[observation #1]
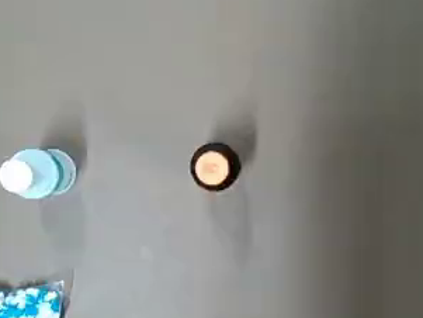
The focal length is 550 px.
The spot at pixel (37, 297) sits 0.576 meters from the camera.
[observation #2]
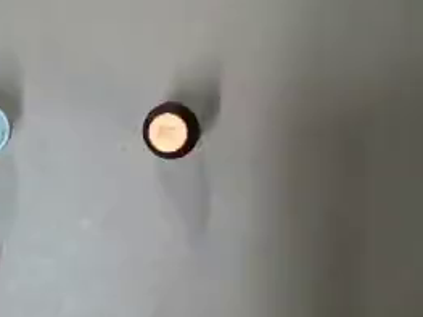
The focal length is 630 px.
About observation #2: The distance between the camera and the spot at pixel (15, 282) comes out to 0.573 meters.
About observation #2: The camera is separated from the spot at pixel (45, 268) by 0.572 meters.
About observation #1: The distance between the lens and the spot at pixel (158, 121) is 0.575 meters.
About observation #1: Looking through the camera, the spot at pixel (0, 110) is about 0.586 meters away.
